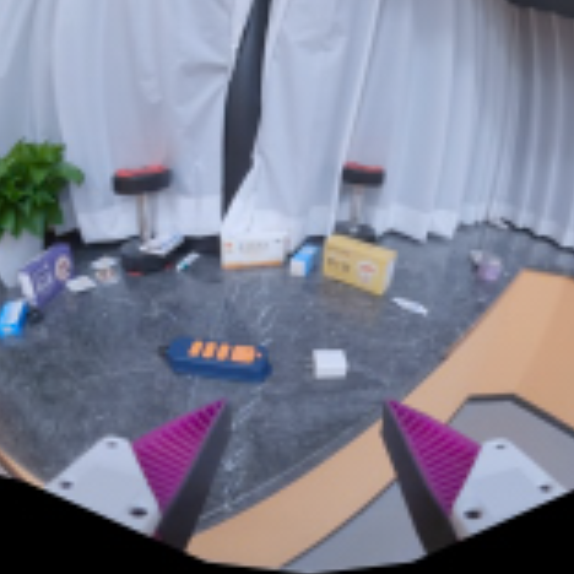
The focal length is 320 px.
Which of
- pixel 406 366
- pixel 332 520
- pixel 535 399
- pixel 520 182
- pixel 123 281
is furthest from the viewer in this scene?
pixel 520 182

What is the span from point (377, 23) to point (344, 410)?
3.370ft

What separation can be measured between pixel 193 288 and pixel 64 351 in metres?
0.35

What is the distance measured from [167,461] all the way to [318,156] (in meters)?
0.85

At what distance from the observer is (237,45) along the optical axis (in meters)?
0.64

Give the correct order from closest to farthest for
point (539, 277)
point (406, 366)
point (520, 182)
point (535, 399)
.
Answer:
point (406, 366), point (539, 277), point (535, 399), point (520, 182)

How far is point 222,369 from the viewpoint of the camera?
492 millimetres

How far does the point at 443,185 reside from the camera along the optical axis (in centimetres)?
109.3

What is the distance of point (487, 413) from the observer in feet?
4.72

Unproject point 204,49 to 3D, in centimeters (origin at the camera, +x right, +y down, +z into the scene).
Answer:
(-20.8, -55.8, 58.8)

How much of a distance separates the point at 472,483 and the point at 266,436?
0.38 meters

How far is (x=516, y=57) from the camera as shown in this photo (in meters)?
1.08

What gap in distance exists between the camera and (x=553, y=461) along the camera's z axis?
3.431 feet

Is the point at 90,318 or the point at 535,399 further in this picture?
the point at 535,399

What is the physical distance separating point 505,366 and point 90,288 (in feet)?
6.13

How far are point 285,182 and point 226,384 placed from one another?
22.04 inches

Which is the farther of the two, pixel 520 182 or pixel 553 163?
pixel 520 182

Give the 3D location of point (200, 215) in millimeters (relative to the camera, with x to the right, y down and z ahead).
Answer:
(-240, -196, 850)

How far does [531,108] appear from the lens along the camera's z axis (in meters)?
1.21

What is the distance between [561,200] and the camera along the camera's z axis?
4.284 ft

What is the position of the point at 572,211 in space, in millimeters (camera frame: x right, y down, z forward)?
(1625, -432, 1248)

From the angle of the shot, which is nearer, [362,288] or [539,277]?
[362,288]

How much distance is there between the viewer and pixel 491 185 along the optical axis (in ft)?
4.79
